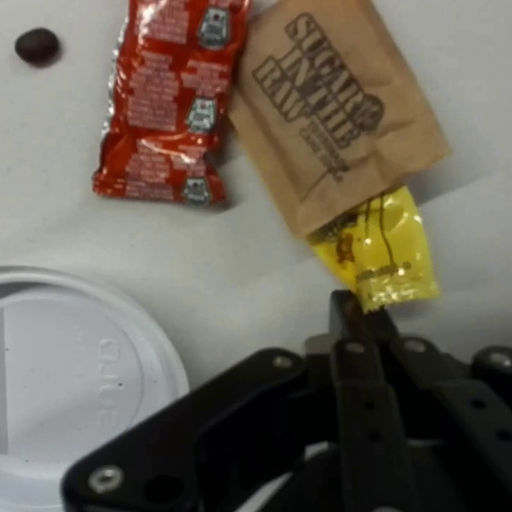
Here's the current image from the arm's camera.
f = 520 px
the yellow sauce package located at (369, 244) how wide
a. 1.3 centimetres
b. 2.7 centimetres
Answer:
b.
Which of these is closer to the viewer: the brown packet located at (331, 116) or the white lid located at (21, 361)?
a. the brown packet
b. the white lid
Answer:
a.
